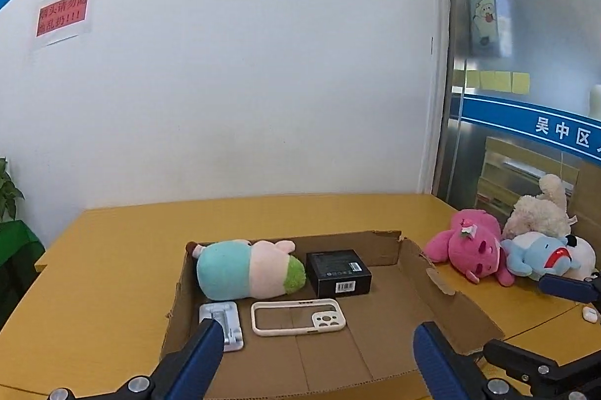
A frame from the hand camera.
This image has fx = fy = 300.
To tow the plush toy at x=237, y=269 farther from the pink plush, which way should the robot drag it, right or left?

left

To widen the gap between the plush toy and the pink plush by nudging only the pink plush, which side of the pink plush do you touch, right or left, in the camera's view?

left

